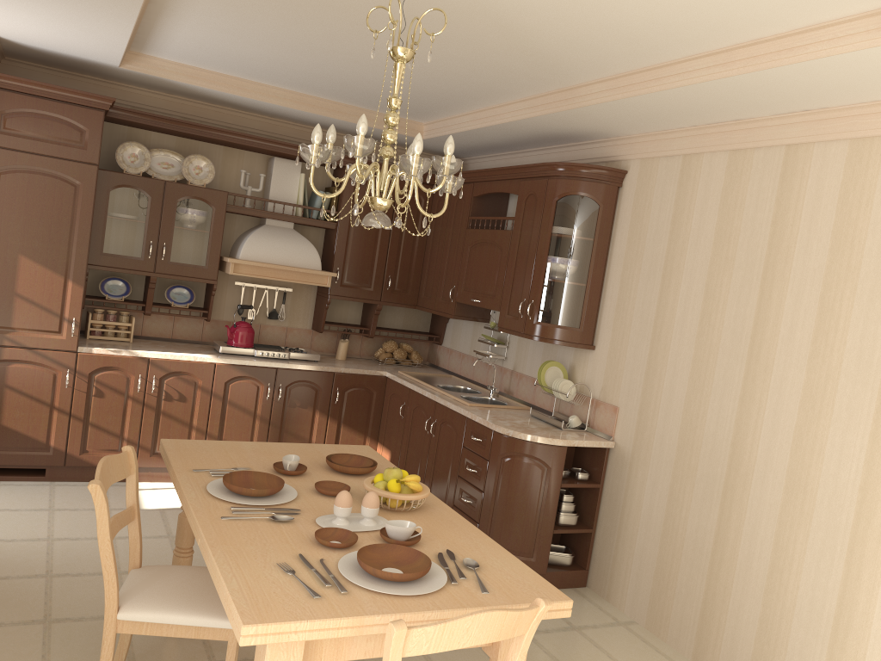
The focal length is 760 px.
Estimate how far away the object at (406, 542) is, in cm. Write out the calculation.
Edges: (380, 536), (421, 535)
True span ≈ 12.5 cm
Span in pixels = sqrt((421 - 380)^2 + (536 - 535)^2) = 41 px
Depth = focal length * true span / span in pixels = 760 * 12.5 / 41 = 231.7 cm
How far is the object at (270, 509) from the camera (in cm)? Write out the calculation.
Edges: (230, 509), (300, 509)
True span ≈ 22.1 cm
Span in pixels = 300 - 230 = 70 px
Depth = focal length * true span / span in pixels = 760 * 22.1 / 70 = 239.9 cm
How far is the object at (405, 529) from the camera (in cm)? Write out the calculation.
Edges: (383, 528), (421, 528)
True span ≈ 11.4 cm
Span in pixels = 421 - 383 = 38 px
Depth = focal length * true span / span in pixels = 760 * 11.4 / 38 = 228.0 cm
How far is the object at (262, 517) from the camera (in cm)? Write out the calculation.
Edges: (221, 516), (293, 519)
True span ≈ 22.0 cm
Span in pixels = sqrt((293 - 221)^2 + (519 - 516)^2) = 72 px
Depth = focal length * true span / span in pixels = 760 * 22.0 / 72 = 232.2 cm
